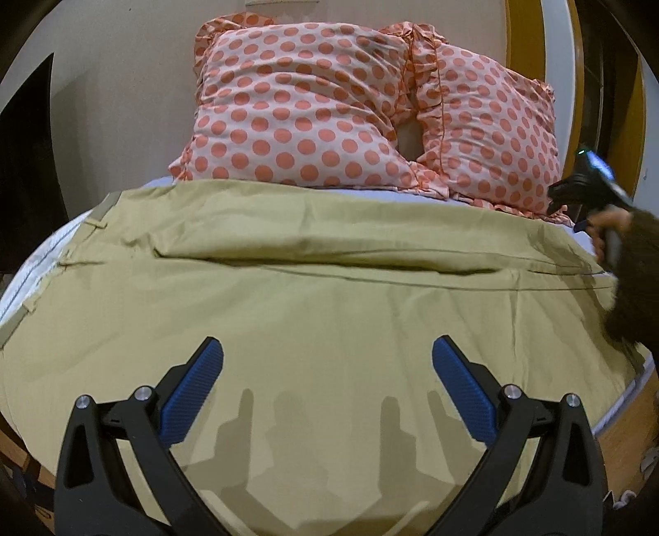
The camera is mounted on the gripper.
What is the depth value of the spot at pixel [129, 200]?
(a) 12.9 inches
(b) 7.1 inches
(a)

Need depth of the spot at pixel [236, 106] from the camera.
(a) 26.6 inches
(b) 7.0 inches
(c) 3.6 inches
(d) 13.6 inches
(d)

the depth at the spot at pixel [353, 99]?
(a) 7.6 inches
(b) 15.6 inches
(b)

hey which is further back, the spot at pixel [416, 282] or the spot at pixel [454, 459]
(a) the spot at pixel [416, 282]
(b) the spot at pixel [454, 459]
(a)

